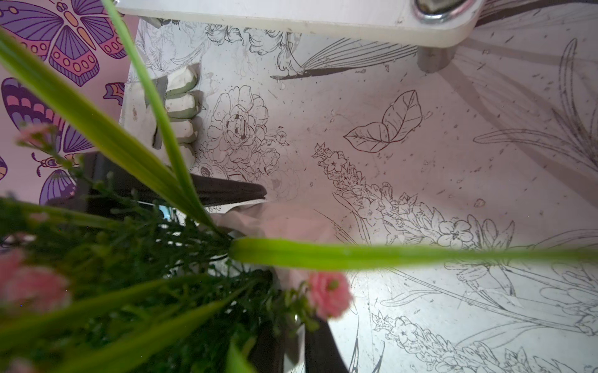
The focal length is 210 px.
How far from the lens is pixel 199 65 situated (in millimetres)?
324

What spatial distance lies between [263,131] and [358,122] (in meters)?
0.113

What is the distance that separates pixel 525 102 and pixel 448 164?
0.182ft

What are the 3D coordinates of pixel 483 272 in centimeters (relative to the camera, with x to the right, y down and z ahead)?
(13.4, 5.9, 14.8)

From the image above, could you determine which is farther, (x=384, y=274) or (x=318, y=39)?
(x=318, y=39)

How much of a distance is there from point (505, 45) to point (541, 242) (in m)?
0.126

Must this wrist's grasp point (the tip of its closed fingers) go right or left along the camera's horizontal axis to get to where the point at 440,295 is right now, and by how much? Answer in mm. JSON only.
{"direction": "right", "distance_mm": 112}

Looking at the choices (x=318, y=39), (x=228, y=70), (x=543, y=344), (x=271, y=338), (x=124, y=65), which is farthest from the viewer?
(x=124, y=65)

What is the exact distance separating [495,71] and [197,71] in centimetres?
35.2

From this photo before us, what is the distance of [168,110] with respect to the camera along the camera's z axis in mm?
350

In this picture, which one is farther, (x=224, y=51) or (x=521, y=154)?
(x=224, y=51)

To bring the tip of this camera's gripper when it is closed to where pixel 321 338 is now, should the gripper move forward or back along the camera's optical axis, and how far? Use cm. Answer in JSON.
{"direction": "back", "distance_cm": 2.8}

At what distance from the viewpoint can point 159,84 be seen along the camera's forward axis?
0.372 meters

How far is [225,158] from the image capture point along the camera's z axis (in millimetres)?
288

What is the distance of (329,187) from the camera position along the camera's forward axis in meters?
0.210

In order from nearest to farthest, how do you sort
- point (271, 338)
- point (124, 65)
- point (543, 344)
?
point (271, 338), point (543, 344), point (124, 65)

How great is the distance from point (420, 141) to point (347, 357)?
0.632ft

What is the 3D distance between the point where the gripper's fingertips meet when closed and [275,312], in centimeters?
1.8

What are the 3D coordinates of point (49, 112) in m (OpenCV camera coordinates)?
(-0.524, -0.141, 0.452)

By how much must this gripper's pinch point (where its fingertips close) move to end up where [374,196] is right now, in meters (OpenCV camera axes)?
(0.072, -0.039, 0.092)

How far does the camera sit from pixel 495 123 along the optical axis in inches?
5.78

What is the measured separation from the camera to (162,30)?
1.259ft

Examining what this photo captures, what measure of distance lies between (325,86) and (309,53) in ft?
0.141

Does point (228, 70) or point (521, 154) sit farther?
point (228, 70)

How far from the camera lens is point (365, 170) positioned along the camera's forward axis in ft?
0.630

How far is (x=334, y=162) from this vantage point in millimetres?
208

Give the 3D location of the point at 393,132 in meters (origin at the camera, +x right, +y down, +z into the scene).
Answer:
(0.086, -0.041, 0.180)
